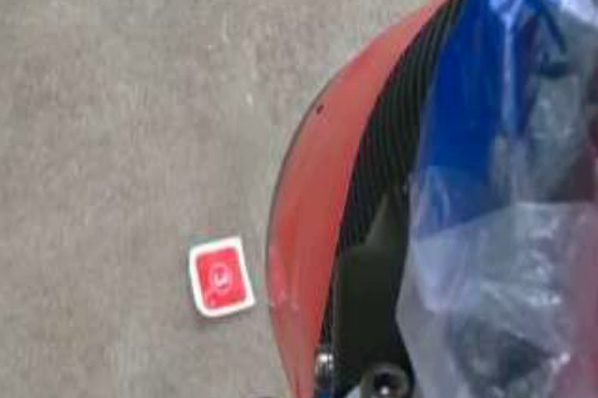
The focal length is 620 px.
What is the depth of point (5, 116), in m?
0.489
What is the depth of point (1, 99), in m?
0.491
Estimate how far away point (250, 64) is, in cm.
59.5
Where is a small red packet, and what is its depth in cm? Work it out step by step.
Location: (221, 276)
Edges: (190, 284), (248, 272)
Size in pixels = sqrt((248 - 190)^2 + (284 - 272)^2) = 59 px
Real size: about 4.9 cm
Depth = focal length * real size / size in pixels = 620 * 4.9 / 59 = 51.5 cm
